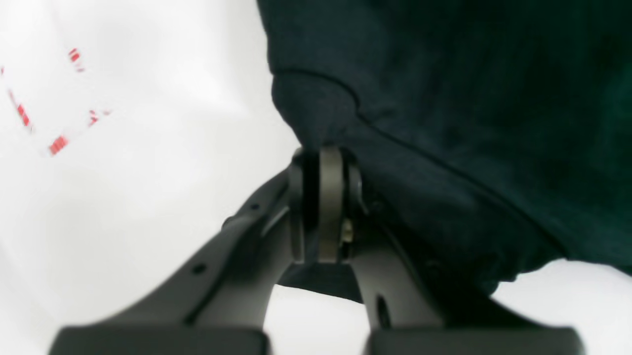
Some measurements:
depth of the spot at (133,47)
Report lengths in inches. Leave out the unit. 6.1
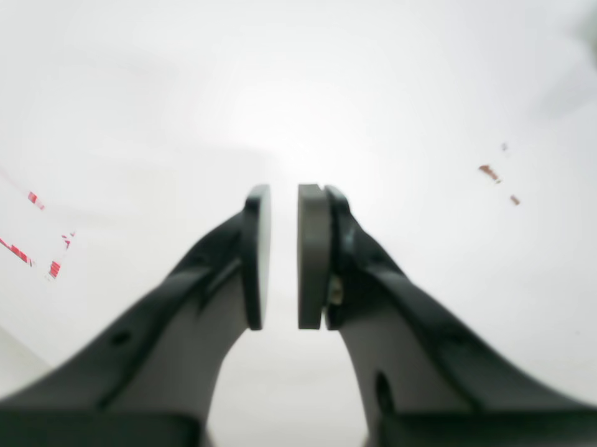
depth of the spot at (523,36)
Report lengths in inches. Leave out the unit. 4.7
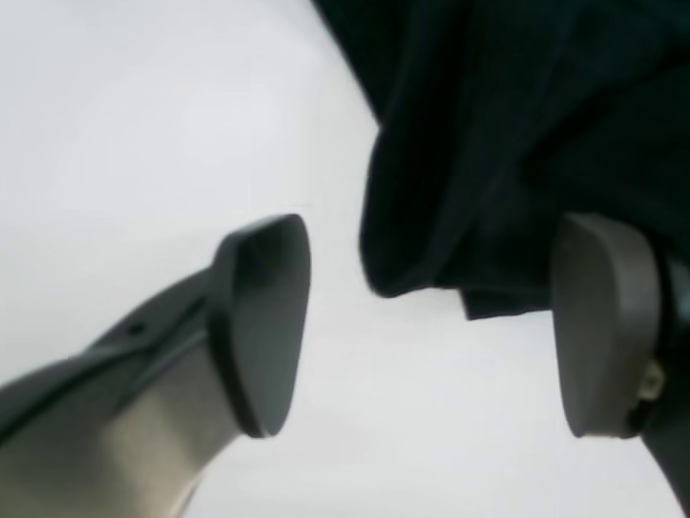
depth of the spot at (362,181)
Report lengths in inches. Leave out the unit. 5.9
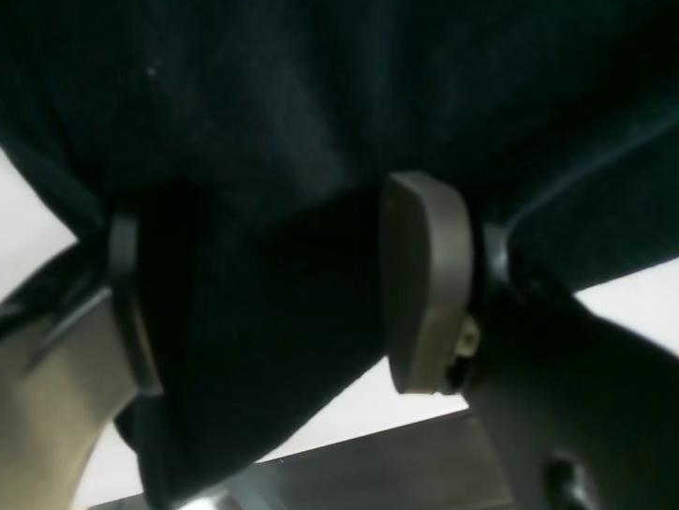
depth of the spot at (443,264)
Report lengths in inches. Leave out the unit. 3.3
